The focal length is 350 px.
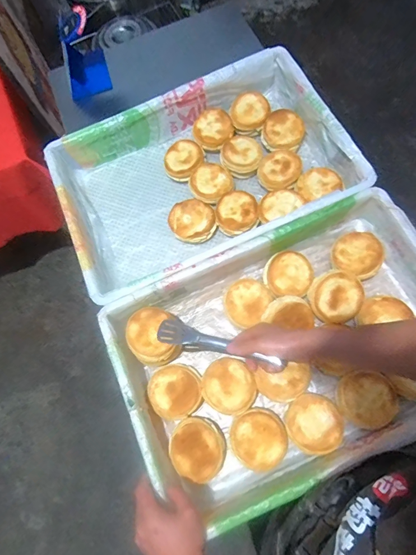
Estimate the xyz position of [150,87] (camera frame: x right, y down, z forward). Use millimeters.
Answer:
(-171, -564, 1046)

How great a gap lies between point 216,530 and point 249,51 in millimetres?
1127

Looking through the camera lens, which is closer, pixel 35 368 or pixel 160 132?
pixel 160 132

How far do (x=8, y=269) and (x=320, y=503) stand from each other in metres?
1.71

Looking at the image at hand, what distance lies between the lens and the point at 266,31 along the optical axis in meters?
2.20

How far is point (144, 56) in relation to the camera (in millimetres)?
1008

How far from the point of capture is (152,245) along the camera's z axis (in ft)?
2.69

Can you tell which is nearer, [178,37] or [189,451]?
[189,451]

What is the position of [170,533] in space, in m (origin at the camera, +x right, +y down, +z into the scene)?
(-0.053, 0.360, 0.495)

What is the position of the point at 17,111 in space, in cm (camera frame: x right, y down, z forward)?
(-59.3, -51.7, 109.8)

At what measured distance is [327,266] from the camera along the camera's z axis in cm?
75.3

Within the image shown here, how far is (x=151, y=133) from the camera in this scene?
873 mm

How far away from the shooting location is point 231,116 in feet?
2.89

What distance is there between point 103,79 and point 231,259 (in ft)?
2.36

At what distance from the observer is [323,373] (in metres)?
0.68

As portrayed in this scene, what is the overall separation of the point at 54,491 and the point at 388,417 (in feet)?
4.57

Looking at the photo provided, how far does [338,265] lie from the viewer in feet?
2.35

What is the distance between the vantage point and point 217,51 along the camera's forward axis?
1.01m

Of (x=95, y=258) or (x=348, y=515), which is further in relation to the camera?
(x=95, y=258)

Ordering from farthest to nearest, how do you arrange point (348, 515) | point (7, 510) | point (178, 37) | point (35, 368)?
1. point (35, 368)
2. point (7, 510)
3. point (178, 37)
4. point (348, 515)

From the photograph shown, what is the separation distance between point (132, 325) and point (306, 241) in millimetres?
398

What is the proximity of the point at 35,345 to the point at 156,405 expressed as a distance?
4.046ft

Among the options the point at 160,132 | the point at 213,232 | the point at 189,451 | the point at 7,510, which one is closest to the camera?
the point at 189,451
